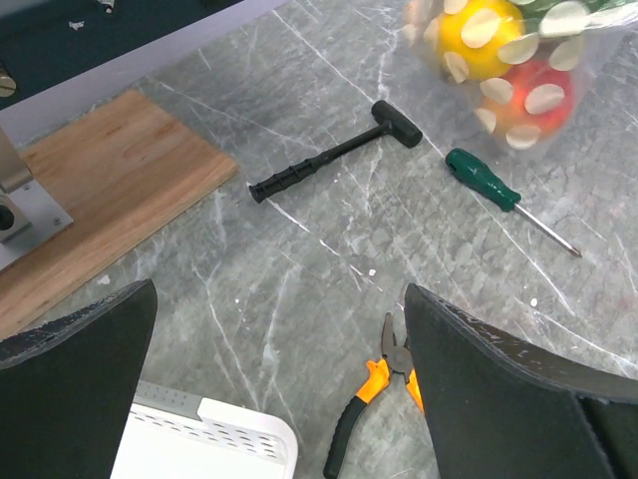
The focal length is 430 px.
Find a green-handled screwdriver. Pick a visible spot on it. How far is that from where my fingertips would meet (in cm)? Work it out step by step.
Where the fingertips would meet: at (279, 293), depth ≈ 14.9 cm
Green-handled screwdriver: at (470, 169), depth ≈ 44.2 cm
Ahead = object depth - fingertip depth = 44.2 - 14.9 = 29.3 cm
Right of the fingertips ≈ 18.4 cm
Down from the fingertips ≈ -9.3 cm
Total distance = √(ahead² + right² + down²) = √(29.3² + 18.4² + (-9.3)²) = 35.8 cm
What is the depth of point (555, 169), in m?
0.462
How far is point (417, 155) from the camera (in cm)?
48.7
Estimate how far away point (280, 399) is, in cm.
34.2
